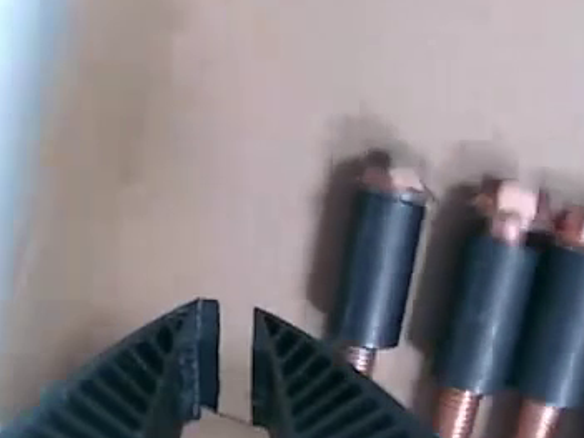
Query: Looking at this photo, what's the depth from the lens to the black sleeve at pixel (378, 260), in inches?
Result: 6.8 inches.
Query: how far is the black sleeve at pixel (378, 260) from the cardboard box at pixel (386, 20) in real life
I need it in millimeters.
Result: 62 millimeters.
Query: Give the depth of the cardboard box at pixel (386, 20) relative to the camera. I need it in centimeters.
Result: 18.9 centimeters.
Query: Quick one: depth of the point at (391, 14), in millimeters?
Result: 189 millimeters.
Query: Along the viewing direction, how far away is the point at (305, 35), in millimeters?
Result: 190 millimeters.
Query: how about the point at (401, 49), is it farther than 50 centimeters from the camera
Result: Nope.
